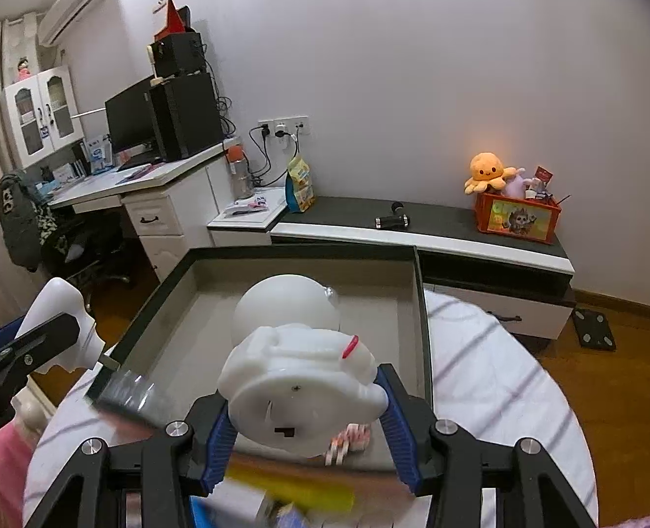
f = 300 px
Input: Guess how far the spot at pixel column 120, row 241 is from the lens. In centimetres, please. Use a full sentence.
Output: The spot at pixel column 120, row 241 lies at roughly 161.7 centimetres from the camera.
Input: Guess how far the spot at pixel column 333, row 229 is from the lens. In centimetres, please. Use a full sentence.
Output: The spot at pixel column 333, row 229 lies at roughly 111.9 centimetres from the camera.
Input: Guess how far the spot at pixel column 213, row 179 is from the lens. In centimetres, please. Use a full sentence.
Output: The spot at pixel column 213, row 179 lies at roughly 123.2 centimetres from the camera.
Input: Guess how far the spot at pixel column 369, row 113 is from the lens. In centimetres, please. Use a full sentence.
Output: The spot at pixel column 369, row 113 lies at roughly 113.0 centimetres from the camera.
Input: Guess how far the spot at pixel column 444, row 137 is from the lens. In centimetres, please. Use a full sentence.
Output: The spot at pixel column 444, row 137 lies at roughly 108.3 centimetres from the camera.
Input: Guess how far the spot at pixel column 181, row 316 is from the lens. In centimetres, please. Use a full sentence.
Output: The spot at pixel column 181, row 316 lies at roughly 33.4 centimetres from the camera.
